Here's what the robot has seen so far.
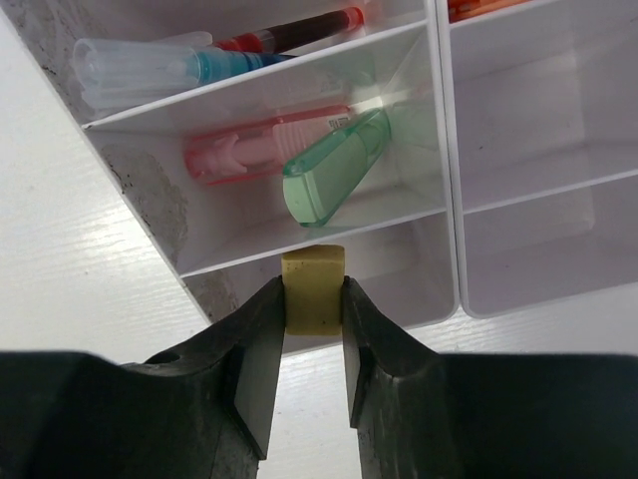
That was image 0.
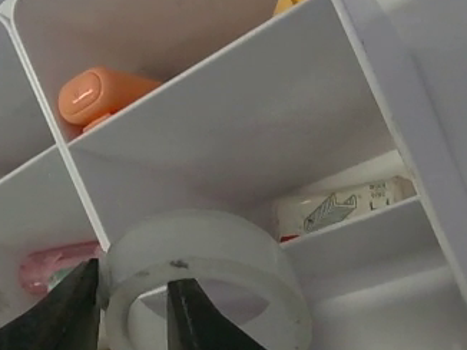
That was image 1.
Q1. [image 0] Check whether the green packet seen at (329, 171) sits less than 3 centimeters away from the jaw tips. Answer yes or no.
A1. No

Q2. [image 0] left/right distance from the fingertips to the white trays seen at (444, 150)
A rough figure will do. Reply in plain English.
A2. The TCP must translate sideways to align with the white trays seen at (444, 150), by 4 centimeters right.

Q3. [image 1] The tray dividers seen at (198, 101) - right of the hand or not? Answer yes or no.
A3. Yes

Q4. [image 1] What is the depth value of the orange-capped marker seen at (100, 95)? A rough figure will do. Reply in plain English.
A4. The range from the camera to the orange-capped marker seen at (100, 95) is 17 centimeters.

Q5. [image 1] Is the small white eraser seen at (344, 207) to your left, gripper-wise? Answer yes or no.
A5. No

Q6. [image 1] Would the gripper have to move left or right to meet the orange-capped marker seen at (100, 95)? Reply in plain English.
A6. In the photo, the orange-capped marker seen at (100, 95) is found to the left of the gripper.

